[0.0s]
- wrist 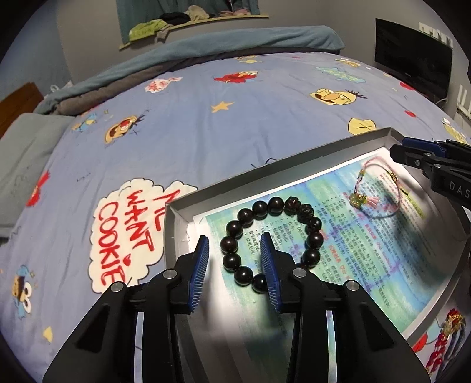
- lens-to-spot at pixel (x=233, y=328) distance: 0.11 metres
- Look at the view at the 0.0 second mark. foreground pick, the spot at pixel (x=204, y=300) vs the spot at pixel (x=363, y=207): The spot at pixel (x=204, y=300)
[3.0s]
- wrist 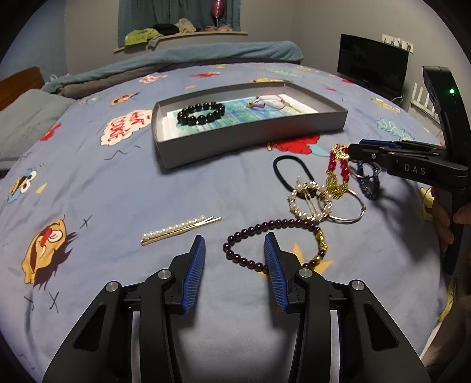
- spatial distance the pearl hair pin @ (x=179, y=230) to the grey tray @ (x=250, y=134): 0.13 metres
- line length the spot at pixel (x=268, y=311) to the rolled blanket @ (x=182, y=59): 1.20 metres
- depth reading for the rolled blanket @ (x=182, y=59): 0.84 metres
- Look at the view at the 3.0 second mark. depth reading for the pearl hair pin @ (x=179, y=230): 0.14 metres
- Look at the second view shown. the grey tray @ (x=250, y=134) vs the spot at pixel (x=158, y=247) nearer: The spot at pixel (x=158, y=247)
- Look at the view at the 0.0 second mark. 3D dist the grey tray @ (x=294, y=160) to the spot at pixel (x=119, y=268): 0.20 metres
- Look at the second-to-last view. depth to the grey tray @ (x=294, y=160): 0.16 metres
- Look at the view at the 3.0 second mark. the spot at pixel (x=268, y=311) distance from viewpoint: 0.09 metres
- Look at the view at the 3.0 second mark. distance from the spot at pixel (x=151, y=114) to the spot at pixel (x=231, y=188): 0.28 metres
